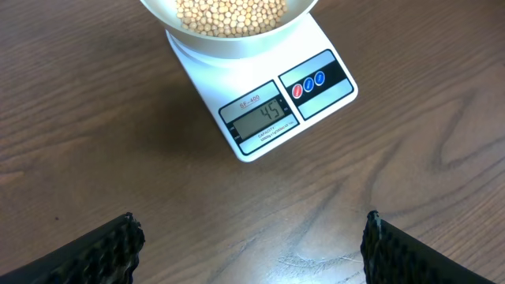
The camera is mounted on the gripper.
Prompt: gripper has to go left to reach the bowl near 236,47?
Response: Yes.

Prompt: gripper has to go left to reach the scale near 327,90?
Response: No.

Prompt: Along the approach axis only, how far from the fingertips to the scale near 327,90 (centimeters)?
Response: 20.5 cm from the fingertips.

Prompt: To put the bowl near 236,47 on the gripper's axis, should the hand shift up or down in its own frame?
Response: Go up.

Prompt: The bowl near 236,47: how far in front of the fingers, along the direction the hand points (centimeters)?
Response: About 14.8 cm along the axis.

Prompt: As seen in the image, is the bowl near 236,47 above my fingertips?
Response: Yes.

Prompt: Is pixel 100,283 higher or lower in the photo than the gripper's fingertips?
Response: In the photo, pixel 100,283 appears lower than the gripper's fingertips.

